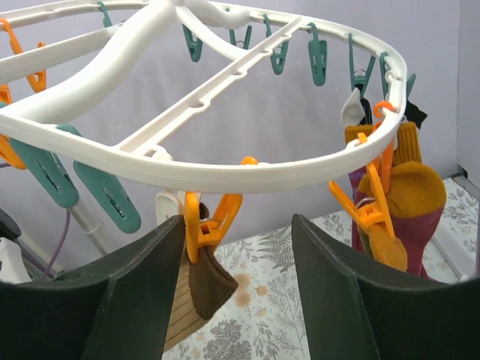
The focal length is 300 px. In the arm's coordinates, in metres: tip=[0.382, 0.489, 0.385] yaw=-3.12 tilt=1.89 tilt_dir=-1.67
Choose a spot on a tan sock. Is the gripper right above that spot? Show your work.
Tan sock: pixel (205, 285)
Spot straight below the gripper: (237, 221)
Error right in the image ~ -0.031 m
Error up in the image ~ -0.005 m
Image right, in the arm's axes = (cos(yaw), sin(yaw)) = (cos(-3.12), sin(-3.12)) = (-1.000, -0.022)
Image up, in the arm's axes = (-sin(yaw), cos(yaw)) = (0.022, -1.000)
Move = error right * image right + error up * image up = -0.031 * (-1.000, -0.022) + (-0.005) * (0.022, -1.000) = (0.031, 0.006) m
New position = tip + move = (0.382, 0.489) + (0.031, 0.006) = (0.413, 0.495) m
Distance to move = sqrt(0.031**2 + 0.006**2) = 0.032 m
Lined up (within 0.02 m)? 0.032 >= 0.02, so no
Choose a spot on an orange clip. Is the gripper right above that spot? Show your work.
Orange clip: pixel (37, 84)
Spot straight below the gripper: (237, 221)
Error right in the image ~ -0.185 m
Error up in the image ~ 0.187 m
Image right, in the arm's axes = (cos(yaw), sin(yaw)) = (cos(-3.12), sin(-3.12)) = (-1.000, -0.022)
Image up, in the arm's axes = (-sin(yaw), cos(yaw)) = (0.022, -1.000)
Move = error right * image right + error up * image up = -0.185 * (-1.000, -0.022) + 0.187 * (0.022, -1.000) = (0.189, -0.183) m
New position = tip + move = (0.382, 0.489) + (0.189, -0.183) = (0.571, 0.306) m
Distance to move = sqrt(0.189**2 + (-0.183)**2) = 0.263 m
Lined up (within 0.02 m)? 0.263 >= 0.02, so no
